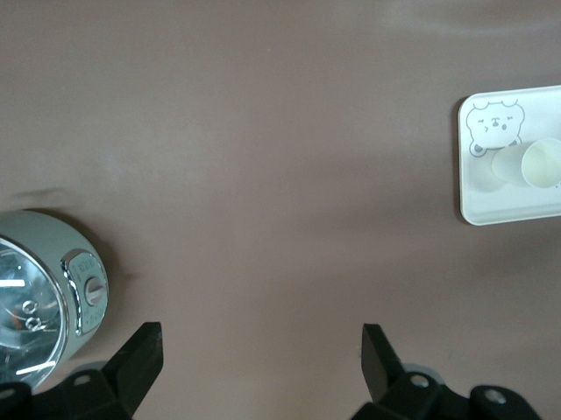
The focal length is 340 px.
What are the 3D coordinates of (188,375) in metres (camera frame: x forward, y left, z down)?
(0.602, 0.168, 0.290)

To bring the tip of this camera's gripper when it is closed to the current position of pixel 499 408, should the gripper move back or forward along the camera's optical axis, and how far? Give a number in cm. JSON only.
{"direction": "back", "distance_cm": 7.2}

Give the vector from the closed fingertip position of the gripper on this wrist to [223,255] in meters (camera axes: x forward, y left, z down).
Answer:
(0.411, 0.090, 0.009)

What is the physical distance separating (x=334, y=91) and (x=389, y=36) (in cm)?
12.4

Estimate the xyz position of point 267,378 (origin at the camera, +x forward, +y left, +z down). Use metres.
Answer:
(0.613, 0.028, 0.299)

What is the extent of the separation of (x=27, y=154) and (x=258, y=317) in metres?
0.46

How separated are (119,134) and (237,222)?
23.4 cm

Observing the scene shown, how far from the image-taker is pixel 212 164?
55.2 cm

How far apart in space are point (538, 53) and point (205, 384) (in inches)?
31.74

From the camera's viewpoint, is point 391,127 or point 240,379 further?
point 240,379

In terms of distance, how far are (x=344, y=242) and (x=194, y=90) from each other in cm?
35.0

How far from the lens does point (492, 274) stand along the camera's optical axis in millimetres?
613

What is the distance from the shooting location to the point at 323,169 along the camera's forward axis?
0.56m

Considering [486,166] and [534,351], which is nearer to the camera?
[486,166]

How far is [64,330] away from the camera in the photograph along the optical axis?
1.439 feet

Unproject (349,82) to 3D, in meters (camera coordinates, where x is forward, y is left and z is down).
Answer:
(0.548, -0.107, -0.212)

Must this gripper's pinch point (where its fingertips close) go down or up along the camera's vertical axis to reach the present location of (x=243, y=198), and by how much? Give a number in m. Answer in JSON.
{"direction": "up", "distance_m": 0.088}

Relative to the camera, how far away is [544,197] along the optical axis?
1.955ft

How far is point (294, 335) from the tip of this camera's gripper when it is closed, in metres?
0.47

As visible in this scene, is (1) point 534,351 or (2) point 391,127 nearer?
(2) point 391,127

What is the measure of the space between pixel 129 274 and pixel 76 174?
0.18m

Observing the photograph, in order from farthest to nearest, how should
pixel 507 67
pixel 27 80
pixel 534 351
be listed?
pixel 534 351, pixel 507 67, pixel 27 80

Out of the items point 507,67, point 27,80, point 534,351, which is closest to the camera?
point 27,80

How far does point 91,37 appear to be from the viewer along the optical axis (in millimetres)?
513

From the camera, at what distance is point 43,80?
0.52 m

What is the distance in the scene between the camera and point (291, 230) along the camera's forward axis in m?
0.58

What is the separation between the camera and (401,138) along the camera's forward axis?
56.6 centimetres
